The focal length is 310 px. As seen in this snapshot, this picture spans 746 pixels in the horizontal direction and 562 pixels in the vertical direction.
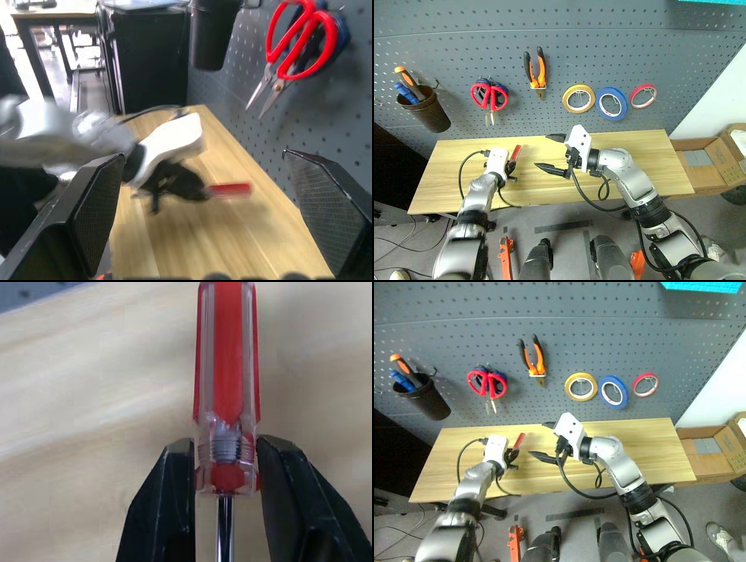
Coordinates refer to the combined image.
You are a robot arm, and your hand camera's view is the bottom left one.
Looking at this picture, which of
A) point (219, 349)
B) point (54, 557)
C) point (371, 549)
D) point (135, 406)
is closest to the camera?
point (371, 549)

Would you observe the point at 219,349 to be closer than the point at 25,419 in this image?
Yes

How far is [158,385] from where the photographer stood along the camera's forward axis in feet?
0.534

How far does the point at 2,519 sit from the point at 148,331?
12.0cm

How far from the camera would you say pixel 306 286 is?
0.167 metres

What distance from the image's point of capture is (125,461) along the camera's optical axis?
150 millimetres

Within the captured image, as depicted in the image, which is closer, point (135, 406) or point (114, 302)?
point (135, 406)

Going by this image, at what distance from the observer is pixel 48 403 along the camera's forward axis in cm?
17.1

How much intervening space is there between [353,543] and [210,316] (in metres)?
0.084

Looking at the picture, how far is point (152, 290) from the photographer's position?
187 mm

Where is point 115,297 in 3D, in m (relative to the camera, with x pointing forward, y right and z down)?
(0.190, -0.042, -0.076)

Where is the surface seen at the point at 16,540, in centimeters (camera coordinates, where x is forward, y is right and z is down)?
(14.5, -7.7, 5.4)

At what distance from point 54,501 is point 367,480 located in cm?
13.9

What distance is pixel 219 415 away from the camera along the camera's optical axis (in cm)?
10.0

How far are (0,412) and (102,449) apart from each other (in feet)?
0.217

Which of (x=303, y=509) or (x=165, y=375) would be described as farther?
(x=165, y=375)

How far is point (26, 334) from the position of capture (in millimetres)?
193

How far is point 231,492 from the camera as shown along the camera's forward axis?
0.310 ft

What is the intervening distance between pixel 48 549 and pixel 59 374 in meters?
0.091

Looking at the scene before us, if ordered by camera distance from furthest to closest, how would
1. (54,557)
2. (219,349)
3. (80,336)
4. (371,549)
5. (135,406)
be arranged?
(80,336)
(135,406)
(54,557)
(219,349)
(371,549)

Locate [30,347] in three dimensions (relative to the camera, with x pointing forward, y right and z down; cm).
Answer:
(18.9, -9.2, -4.5)

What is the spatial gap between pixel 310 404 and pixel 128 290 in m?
0.127

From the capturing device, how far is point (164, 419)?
15.5 centimetres
